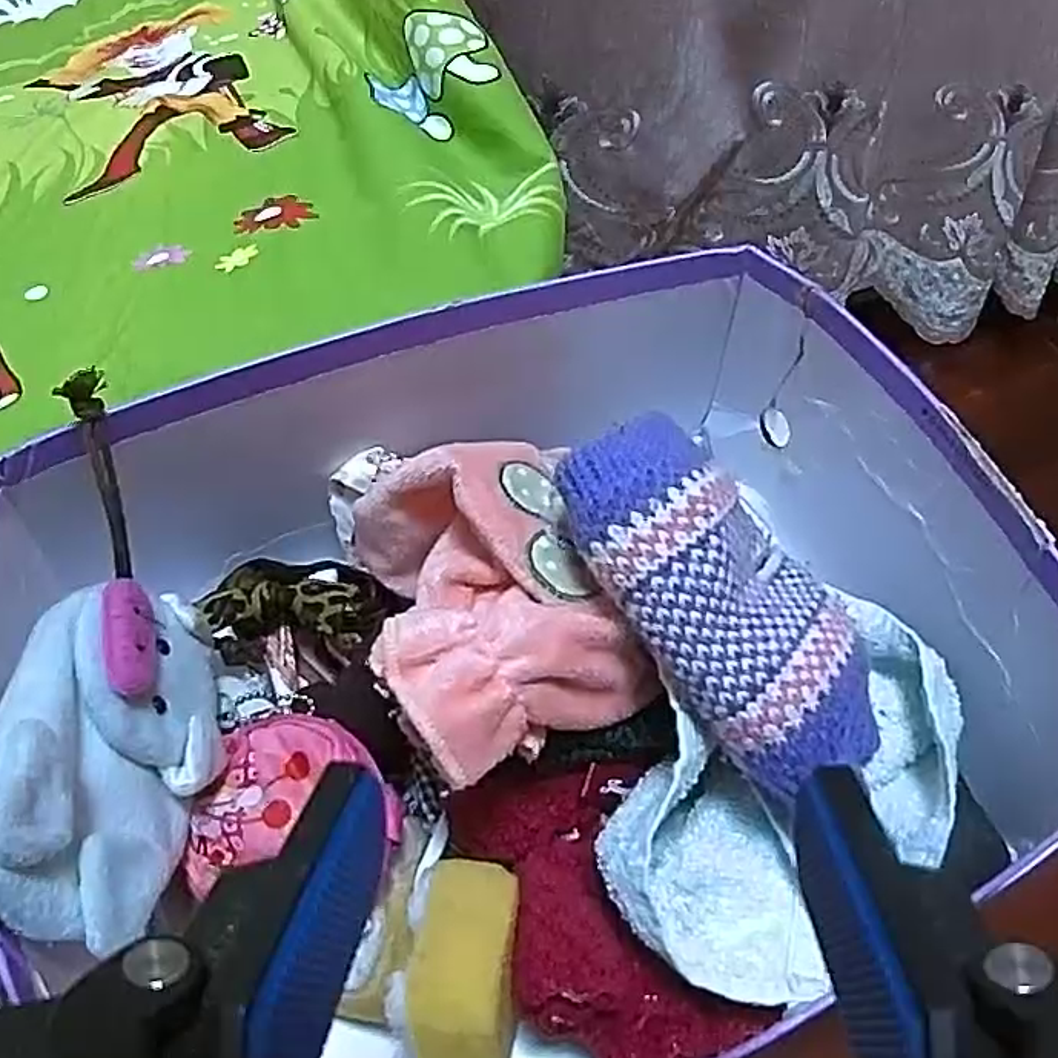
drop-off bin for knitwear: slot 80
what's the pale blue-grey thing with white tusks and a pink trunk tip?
a plush elephant

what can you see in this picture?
there's a purple-rimmed box holding a plush toy, a round pink pouch, a yellow block, knitted items and soft cloths, with a green cartoon-print cloth and a lacy curtain-like fabric behind it.

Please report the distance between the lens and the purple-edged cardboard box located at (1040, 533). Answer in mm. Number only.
271

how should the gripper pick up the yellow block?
squeeze it gently by its sides, since it looks soft and could get squashed.

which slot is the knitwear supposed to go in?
the knitwear goes in slot 80.

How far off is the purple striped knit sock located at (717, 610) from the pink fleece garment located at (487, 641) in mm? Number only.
60

